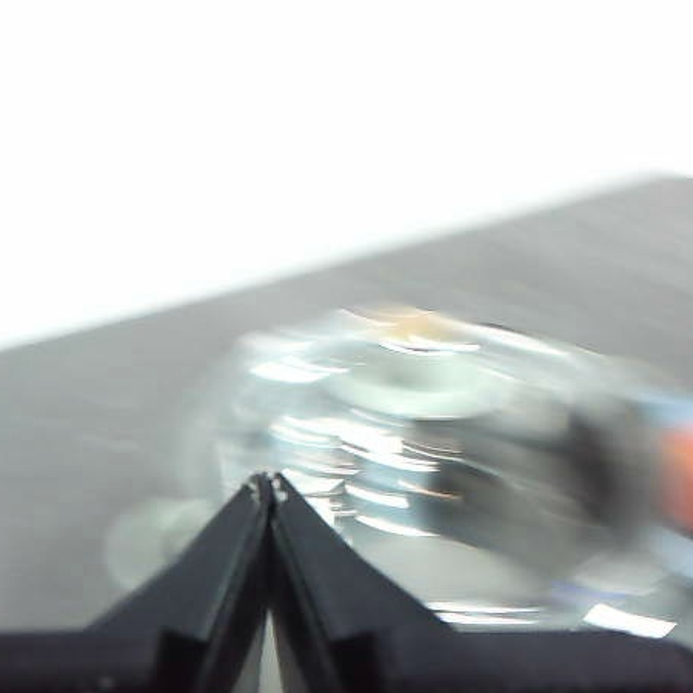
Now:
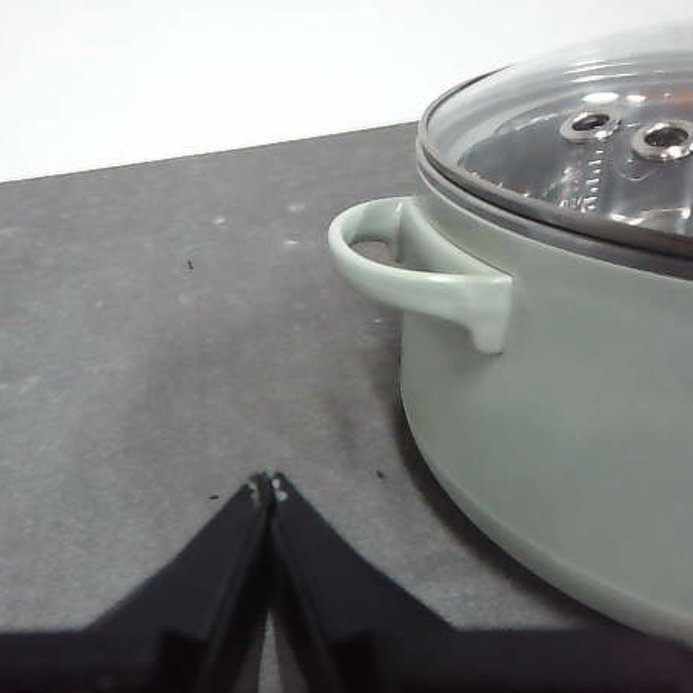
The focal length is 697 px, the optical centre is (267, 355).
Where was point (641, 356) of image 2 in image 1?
hidden
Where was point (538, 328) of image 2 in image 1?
hidden
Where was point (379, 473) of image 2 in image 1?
hidden
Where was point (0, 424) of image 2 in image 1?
out of view
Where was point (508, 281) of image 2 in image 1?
hidden
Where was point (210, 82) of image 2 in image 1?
[10, 275]
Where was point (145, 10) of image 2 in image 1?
out of view
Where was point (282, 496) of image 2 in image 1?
on the gripper
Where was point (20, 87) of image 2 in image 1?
out of view
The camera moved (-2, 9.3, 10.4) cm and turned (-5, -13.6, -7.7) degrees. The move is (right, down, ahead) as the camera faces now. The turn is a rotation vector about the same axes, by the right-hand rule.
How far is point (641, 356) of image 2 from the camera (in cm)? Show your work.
Match in image 1: hidden, so can't triangulate
Estimated depth ≈ 17.1 cm
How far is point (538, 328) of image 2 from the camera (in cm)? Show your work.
Match in image 1: hidden, so can't triangulate
Estimated depth ≈ 19.0 cm
